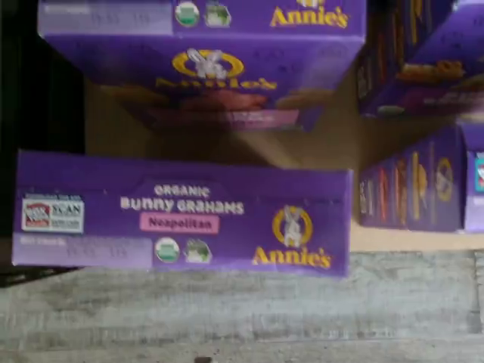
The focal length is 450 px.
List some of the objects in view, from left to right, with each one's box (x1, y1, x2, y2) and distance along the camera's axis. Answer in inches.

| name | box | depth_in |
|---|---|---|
| purple snack box | [13, 151, 352, 277] | 7.2 |
| purple snack box | [38, 0, 366, 130] | 8.6 |
| purple snack box | [357, 0, 484, 116] | 9.8 |
| purple snack box | [359, 123, 484, 233] | 8.3 |

